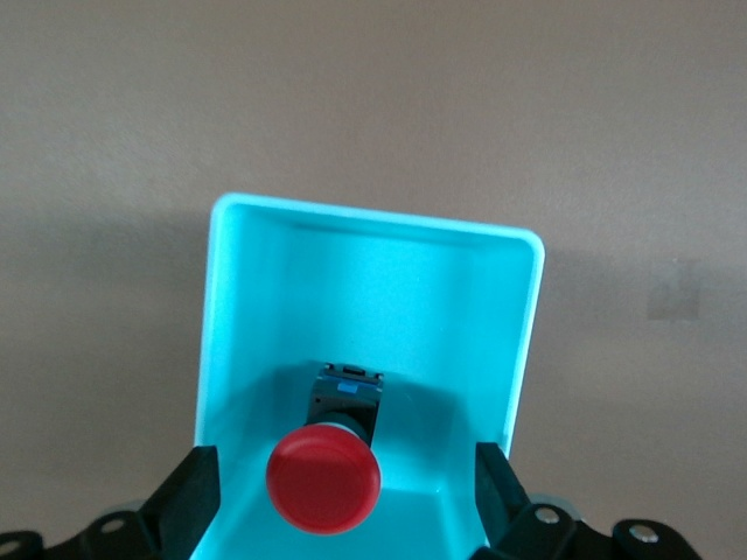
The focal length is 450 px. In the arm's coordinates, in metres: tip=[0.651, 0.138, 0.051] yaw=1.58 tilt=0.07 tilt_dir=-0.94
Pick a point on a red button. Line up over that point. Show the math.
Red button: pixel (322, 469)
Where the gripper would land: (348, 456)
Offset right in the picture: about -0.006 m
Offset up in the picture: about 0.005 m, after correcting for the viewing angle (in raw pixels, the point is below the landing spot)
Picture right, in the arm's axes = (cos(yaw), sin(yaw)) = (cos(1.58), sin(1.58)) = (-0.009, 1.000)
Picture up, in the arm's axes = (-sin(yaw), cos(yaw)) = (-1.000, -0.009)
Move = offset right * picture right + offset up * picture up = -0.006 * (-0.009, 1.000) + 0.005 * (-1.000, -0.009) = (-0.005, -0.006) m
New position = tip + move = (0.651, 0.138) + (-0.005, -0.006) = (0.646, 0.132) m
Distance to move = sqrt((-0.005)^2 + (-0.006)^2) = 0.008 m
Lined up before the move (within 0.02 m)? 0.008 < 0.02, so yes
